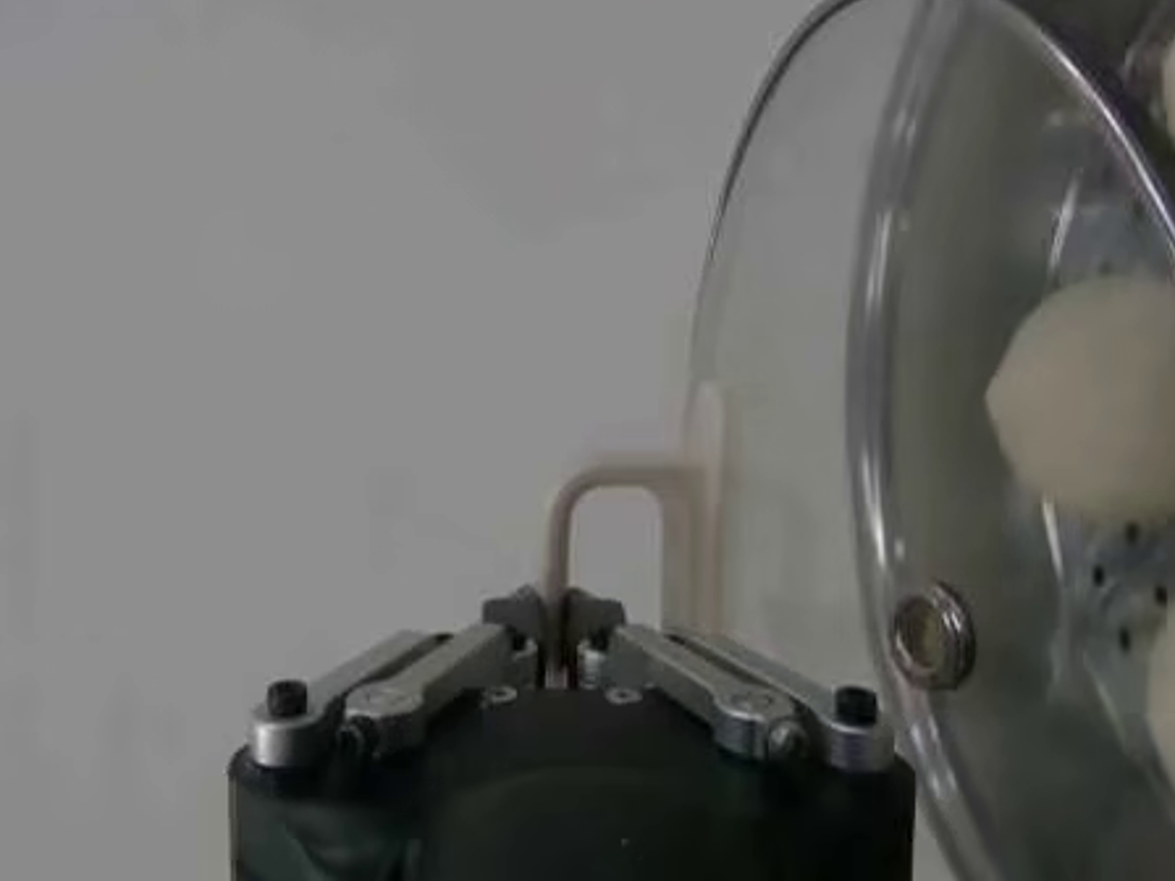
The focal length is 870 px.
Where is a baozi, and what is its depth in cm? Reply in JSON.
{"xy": [1113, 397], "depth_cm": 24.2}
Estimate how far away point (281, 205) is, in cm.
55.5
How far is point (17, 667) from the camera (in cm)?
57.1
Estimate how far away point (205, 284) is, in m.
0.558
